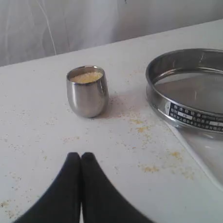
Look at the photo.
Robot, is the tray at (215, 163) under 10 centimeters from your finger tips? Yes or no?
no

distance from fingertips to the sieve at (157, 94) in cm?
around 28 centimeters

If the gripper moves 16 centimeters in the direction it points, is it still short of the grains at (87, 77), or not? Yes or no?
yes

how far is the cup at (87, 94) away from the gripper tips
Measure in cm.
around 27 centimeters

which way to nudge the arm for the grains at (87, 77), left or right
right

